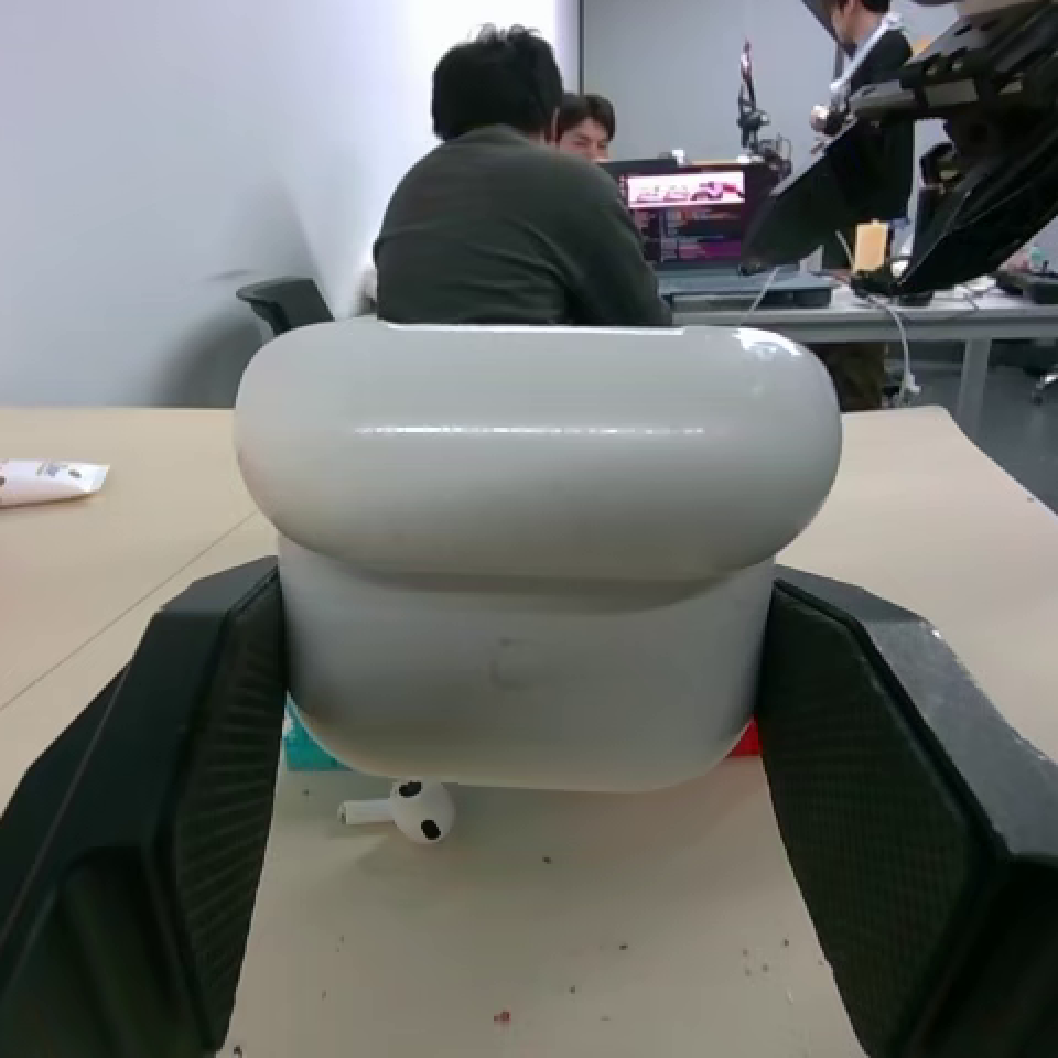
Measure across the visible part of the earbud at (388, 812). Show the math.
True size ≈ 3.9 cm
Edges: (340, 812), (455, 812)
Size in pixels = 455 - 340 = 115 px
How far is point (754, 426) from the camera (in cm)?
7.4
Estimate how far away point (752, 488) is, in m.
0.073
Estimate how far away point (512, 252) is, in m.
1.073
